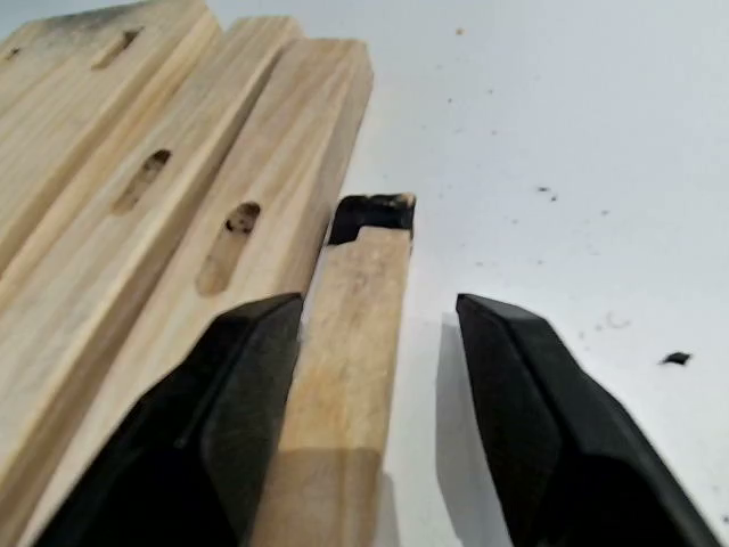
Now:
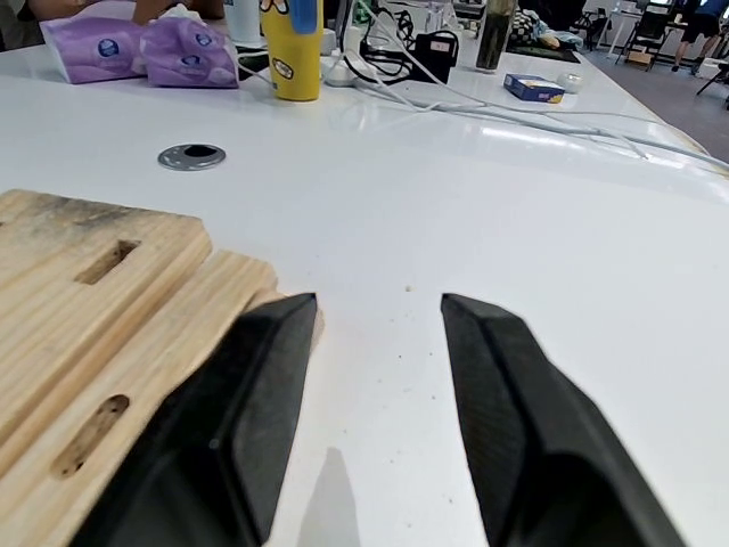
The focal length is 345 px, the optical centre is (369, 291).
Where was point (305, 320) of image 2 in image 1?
on the gripper
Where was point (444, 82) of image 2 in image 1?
out of view
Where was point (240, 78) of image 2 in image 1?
out of view
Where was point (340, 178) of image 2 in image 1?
out of view
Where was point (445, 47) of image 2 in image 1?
out of view
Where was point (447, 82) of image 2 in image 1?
out of view
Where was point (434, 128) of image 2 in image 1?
out of view
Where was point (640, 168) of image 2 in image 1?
out of view
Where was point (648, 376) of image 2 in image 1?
out of view
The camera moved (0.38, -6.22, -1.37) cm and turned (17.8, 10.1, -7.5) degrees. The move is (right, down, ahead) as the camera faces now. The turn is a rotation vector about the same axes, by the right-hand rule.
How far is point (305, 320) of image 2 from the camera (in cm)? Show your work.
Same point in image 1: it moves with the camera, so can't triangulate
Estimated depth ≈ 9.2 cm
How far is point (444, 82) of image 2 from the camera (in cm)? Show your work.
Same point in image 1: out of view, so can't triangulate
Estimated depth ≈ 66.9 cm
